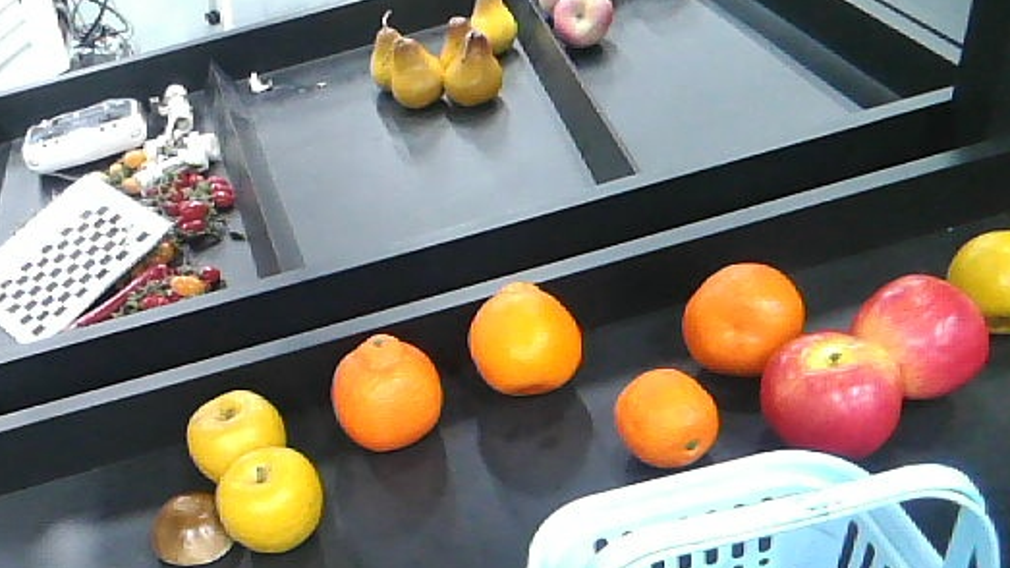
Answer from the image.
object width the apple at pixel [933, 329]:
8.8 cm.
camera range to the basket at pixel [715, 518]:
38.8 cm.
